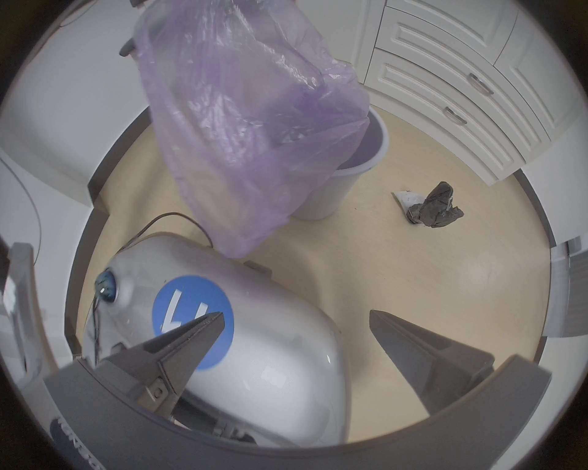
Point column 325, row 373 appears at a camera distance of 4.9 inches.
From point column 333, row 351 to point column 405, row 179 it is 21.9 inches.
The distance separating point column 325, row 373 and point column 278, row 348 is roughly 2.2 inches.
